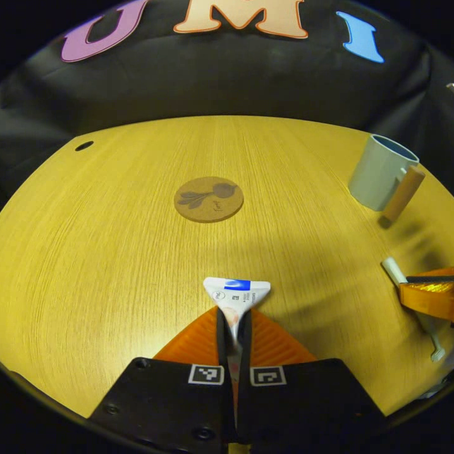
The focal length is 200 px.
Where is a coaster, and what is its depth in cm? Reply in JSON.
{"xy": [208, 198], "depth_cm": 24.3}
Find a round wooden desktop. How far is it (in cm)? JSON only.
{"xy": [99, 264], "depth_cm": 17.6}
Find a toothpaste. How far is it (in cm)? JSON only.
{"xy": [235, 299], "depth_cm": 13.8}
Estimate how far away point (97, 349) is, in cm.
11.5
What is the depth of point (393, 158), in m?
0.179
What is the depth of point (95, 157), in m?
0.335
